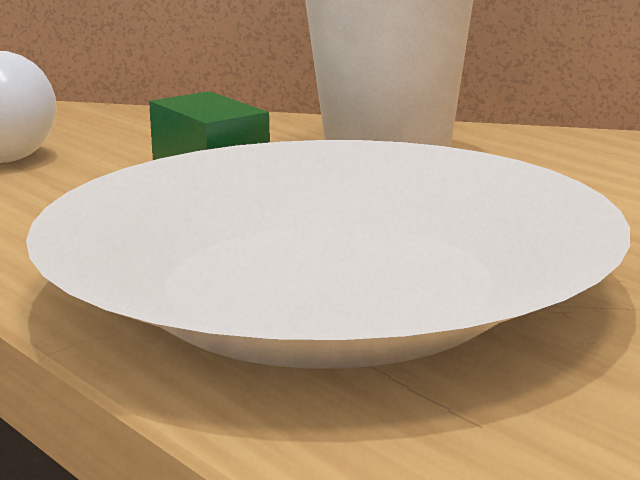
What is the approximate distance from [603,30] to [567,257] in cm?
19.9

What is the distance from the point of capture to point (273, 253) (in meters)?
0.358

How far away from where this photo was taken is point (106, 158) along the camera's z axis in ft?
1.550

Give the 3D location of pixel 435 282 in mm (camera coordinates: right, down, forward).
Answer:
(32, 12, 335)

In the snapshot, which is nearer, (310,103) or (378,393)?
(378,393)

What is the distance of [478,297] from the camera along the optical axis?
1.063 ft

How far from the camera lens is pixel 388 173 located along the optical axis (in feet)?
1.292

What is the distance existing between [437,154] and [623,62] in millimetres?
139

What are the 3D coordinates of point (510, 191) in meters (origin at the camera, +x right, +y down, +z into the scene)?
(0.059, -0.015, 0.370)

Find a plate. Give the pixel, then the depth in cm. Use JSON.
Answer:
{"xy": [328, 247], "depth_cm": 36.2}

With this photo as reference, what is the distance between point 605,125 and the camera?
50.4 cm

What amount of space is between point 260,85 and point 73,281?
25.8 cm

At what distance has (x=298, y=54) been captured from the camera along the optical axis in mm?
529

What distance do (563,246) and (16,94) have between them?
221 millimetres

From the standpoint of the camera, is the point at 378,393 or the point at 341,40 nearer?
the point at 378,393

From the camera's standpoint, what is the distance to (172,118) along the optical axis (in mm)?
422

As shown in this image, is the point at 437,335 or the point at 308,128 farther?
the point at 308,128

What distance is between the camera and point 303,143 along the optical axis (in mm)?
404
